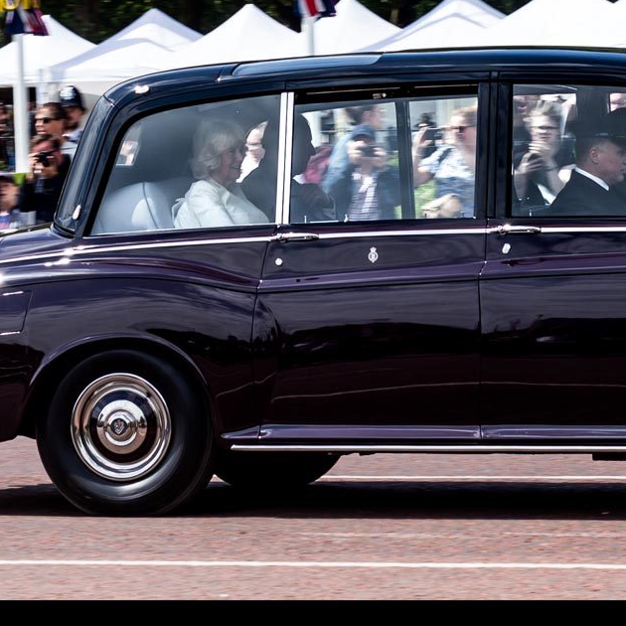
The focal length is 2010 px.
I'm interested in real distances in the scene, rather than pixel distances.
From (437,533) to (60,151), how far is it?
18.8ft

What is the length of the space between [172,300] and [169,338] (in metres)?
0.16

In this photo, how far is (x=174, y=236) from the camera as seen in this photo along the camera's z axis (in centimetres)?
845

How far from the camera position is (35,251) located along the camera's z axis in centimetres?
862

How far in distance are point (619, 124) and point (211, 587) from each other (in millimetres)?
2511

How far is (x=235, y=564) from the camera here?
7458mm

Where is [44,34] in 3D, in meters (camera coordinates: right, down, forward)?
(-3.78, -3.91, 28.19)

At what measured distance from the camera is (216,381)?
8.26 m

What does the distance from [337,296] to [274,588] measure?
1.52m

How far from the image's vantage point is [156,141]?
8577 mm

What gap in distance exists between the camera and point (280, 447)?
8.17 meters

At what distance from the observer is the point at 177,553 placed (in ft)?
25.3

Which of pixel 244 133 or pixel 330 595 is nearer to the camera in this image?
pixel 330 595

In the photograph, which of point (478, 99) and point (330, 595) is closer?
point (330, 595)

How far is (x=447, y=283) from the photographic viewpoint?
794 cm

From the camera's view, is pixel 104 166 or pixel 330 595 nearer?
pixel 330 595

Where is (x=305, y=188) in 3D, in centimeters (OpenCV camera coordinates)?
(-3, -52, 830)

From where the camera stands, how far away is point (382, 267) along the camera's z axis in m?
8.04

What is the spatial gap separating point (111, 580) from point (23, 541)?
1.06 m

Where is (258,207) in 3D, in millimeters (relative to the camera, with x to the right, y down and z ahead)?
(-226, -441, 8364)

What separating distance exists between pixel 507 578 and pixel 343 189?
1980mm
